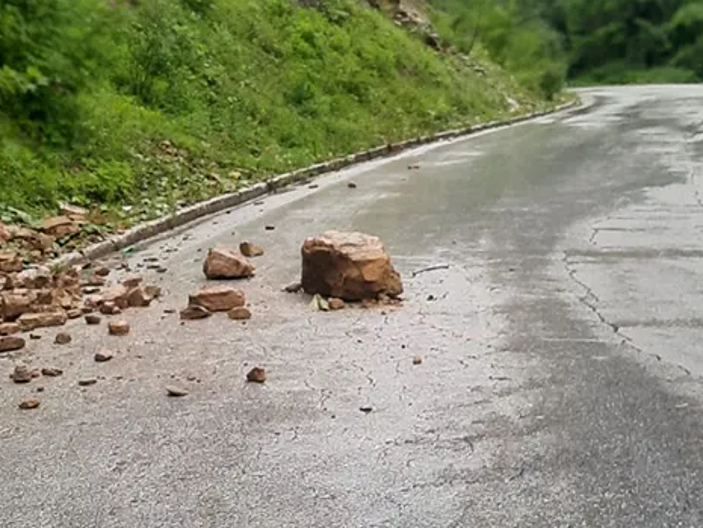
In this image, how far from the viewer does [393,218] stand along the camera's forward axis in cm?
1344

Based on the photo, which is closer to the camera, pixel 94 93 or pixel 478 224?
pixel 478 224

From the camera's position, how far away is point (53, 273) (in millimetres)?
10274

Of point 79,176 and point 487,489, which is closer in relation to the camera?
point 487,489

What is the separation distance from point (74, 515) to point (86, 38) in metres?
11.2

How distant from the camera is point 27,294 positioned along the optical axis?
29.7ft

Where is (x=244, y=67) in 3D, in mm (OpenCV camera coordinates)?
(-2156, -3950, 23444)

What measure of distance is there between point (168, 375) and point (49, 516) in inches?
88.2

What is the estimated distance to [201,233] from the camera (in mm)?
12904

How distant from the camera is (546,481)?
5185mm

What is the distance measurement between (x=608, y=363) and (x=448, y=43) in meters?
32.6

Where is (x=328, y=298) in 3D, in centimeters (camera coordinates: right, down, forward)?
(-18, 28, 915)

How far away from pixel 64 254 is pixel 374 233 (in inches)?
129

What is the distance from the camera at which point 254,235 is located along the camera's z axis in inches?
495

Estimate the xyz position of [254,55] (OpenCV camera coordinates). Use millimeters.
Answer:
(-2038, -4400, 24605)

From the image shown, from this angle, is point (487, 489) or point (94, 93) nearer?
point (487, 489)

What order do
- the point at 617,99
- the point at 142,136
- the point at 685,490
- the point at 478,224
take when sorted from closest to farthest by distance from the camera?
the point at 685,490 < the point at 478,224 < the point at 142,136 < the point at 617,99

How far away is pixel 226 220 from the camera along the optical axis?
14.0 m

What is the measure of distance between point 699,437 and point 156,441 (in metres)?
2.78

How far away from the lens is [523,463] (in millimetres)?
5443

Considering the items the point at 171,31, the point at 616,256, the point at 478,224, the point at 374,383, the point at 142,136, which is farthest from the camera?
the point at 171,31

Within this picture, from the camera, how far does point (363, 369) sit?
720cm

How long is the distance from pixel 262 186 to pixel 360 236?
725 cm
